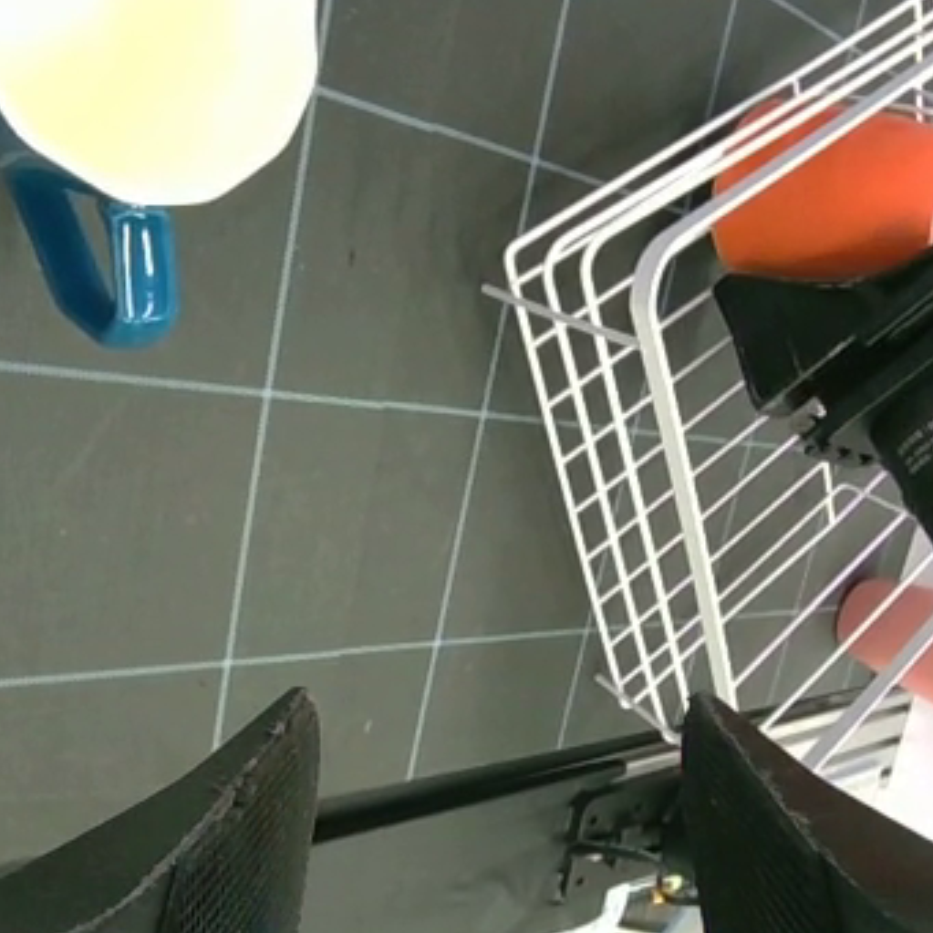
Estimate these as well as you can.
Q: If this photo were mirrored by mistake, on which side of the blue cup at 127,305 would the orange mug at 898,187 appear, right or left?
A: left
Q: If this image had been mistakenly mirrored left-to-right, on which side of the blue cup at 127,305 would the orange mug at 898,187 appear, right or left?
A: left
